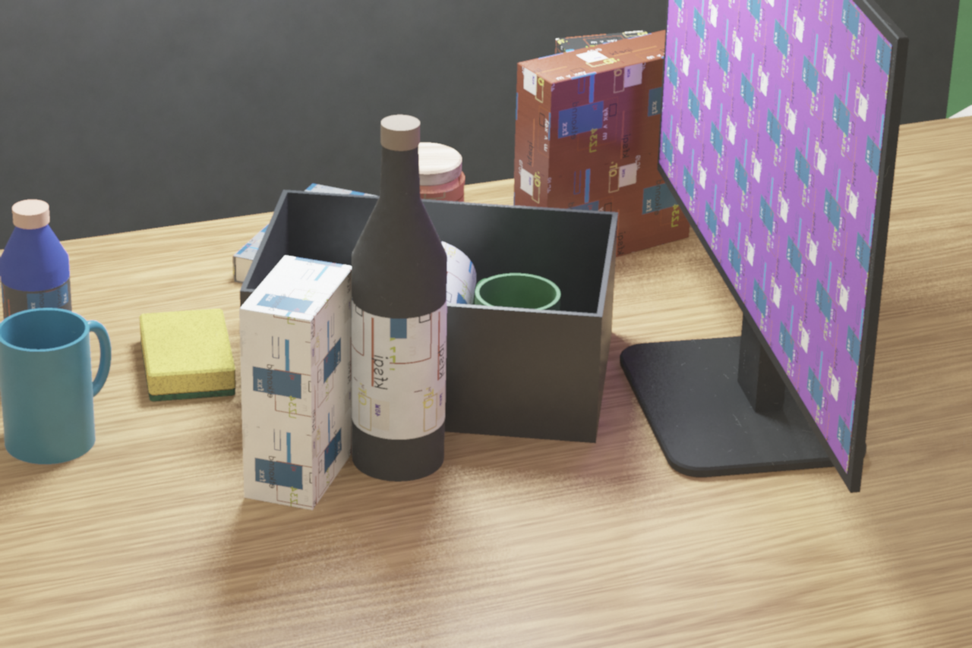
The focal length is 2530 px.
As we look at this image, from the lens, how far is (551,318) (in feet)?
6.793

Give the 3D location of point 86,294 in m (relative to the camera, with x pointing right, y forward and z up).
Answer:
(-0.369, 2.338, 0.027)

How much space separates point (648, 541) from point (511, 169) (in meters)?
1.006

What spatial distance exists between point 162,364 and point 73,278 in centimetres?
23.8

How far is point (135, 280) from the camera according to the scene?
7.762 feet

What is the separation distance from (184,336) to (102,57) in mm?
573

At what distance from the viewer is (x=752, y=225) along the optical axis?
2.085m

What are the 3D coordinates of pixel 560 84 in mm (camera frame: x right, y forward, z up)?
(67, 2303, 218)

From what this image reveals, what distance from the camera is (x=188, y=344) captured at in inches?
86.67

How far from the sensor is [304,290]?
1980 millimetres

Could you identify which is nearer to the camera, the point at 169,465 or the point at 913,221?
the point at 169,465

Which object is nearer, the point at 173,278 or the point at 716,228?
the point at 716,228

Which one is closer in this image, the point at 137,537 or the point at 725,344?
the point at 137,537

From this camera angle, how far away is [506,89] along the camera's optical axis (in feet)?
9.443

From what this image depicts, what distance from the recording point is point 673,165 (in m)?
2.324

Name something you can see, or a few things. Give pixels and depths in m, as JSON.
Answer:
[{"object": "bottle", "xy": [399, 322], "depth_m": 1.991}, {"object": "box", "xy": [296, 382], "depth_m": 1.967}]

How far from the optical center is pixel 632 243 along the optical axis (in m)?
2.434

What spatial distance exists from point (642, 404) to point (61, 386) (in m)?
0.492
